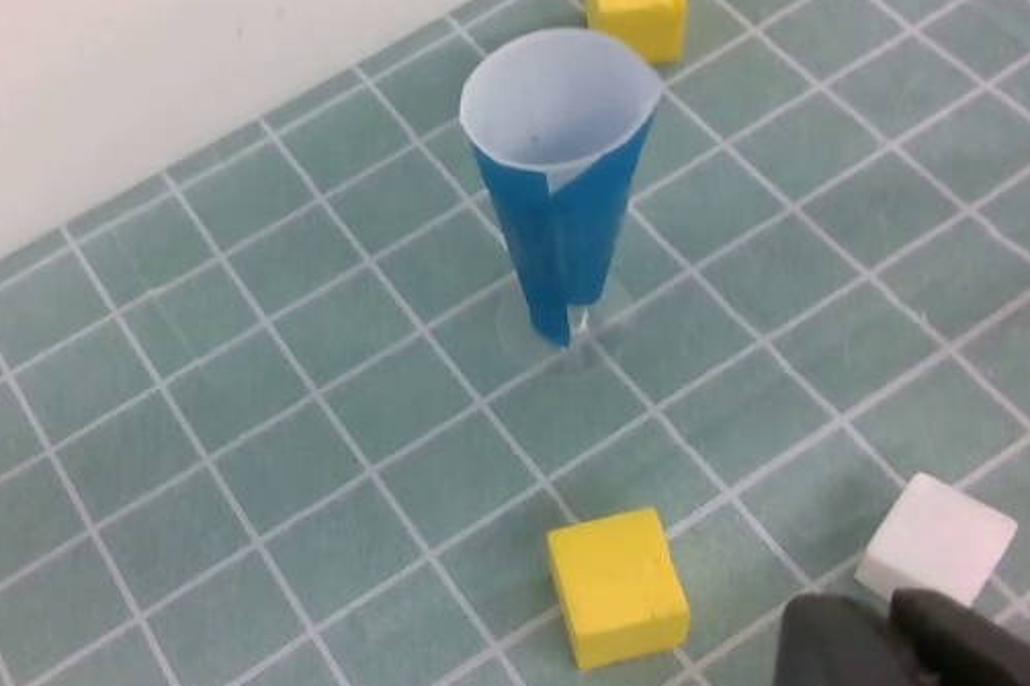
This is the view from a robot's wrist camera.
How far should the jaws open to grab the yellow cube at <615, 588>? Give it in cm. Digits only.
3.8

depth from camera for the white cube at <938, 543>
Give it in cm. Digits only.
39.6

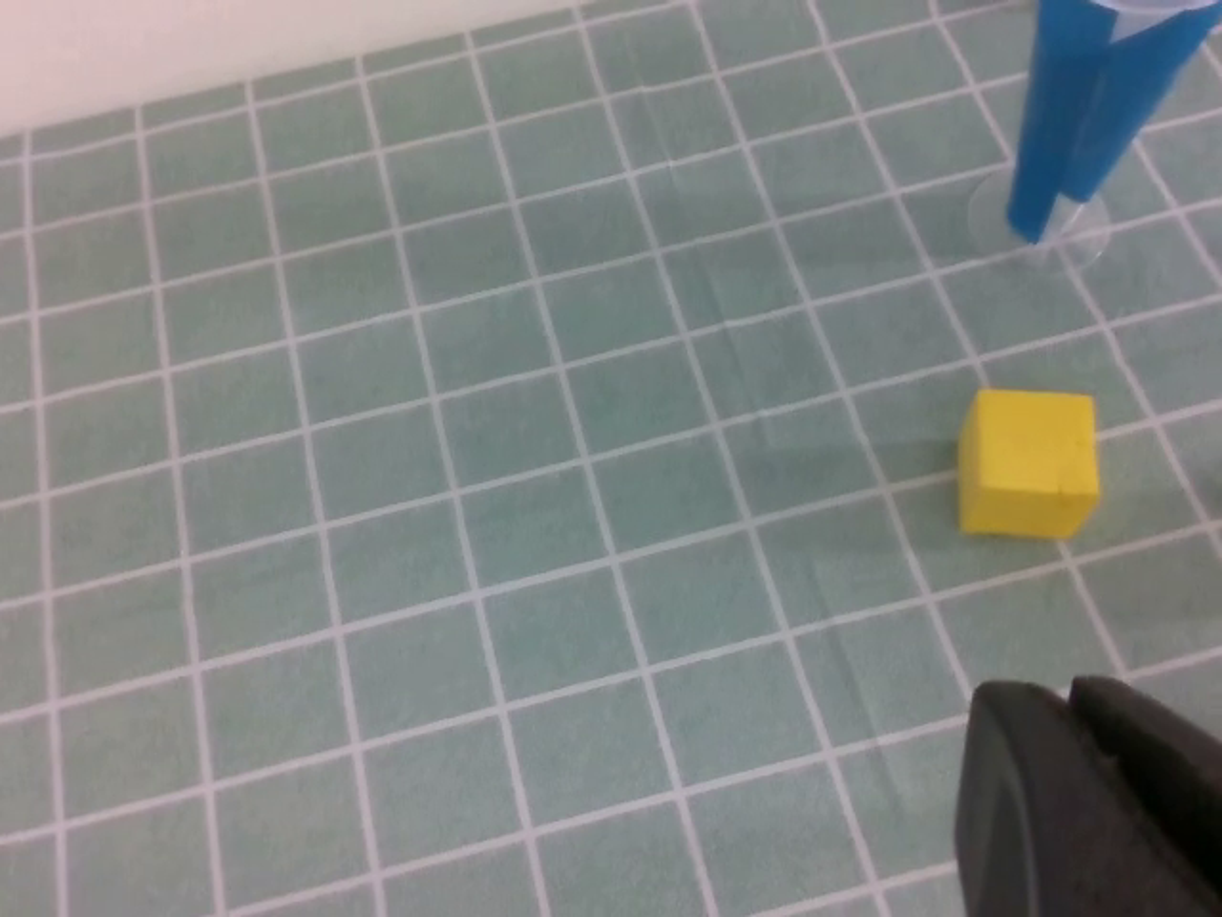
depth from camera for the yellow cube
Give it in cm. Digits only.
37.5

